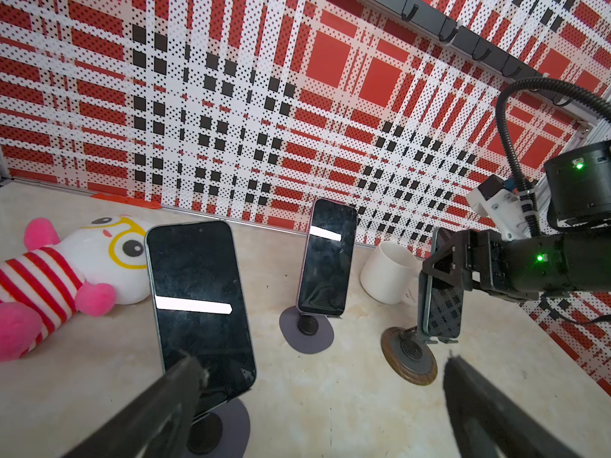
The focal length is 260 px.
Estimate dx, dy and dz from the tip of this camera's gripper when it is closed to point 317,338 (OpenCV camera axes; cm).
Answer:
(1.4, 10.2, 29.0)

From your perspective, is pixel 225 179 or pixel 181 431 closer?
pixel 181 431

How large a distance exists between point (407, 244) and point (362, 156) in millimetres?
308

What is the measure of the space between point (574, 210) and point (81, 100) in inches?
26.90

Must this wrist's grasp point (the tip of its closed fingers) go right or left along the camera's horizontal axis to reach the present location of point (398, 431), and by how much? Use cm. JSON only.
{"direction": "right", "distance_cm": 10.9}

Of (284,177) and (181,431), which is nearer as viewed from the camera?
(181,431)

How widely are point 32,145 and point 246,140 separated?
1.209 feet

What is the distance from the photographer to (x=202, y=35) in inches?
17.34

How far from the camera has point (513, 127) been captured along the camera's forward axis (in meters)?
0.591

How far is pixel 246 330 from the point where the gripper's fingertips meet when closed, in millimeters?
166

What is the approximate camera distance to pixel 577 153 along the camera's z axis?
0.609 feet

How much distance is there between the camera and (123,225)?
0.335m

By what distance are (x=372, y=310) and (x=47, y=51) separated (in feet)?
2.168

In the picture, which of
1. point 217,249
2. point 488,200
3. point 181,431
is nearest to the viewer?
point 181,431

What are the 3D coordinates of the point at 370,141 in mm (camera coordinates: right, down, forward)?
(150, -186, 577)

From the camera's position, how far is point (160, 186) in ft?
1.870

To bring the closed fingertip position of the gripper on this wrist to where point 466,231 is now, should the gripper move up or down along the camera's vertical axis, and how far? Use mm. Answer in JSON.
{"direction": "up", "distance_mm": 47}

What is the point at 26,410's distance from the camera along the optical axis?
0.790 ft

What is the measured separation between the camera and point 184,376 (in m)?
0.089

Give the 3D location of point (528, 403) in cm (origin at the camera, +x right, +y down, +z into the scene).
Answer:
(36.2, 26.5, 39.7)

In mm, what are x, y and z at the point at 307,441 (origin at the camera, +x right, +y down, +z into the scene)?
(3, 211, 276)

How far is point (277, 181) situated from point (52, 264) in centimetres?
40.1

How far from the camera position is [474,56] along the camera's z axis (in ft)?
1.509

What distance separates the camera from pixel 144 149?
52.4cm

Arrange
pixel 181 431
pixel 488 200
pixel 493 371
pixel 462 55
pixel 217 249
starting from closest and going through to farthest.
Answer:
pixel 181 431
pixel 217 249
pixel 488 200
pixel 493 371
pixel 462 55

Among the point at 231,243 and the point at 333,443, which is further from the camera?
the point at 333,443

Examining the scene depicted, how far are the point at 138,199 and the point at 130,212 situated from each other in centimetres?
7.8
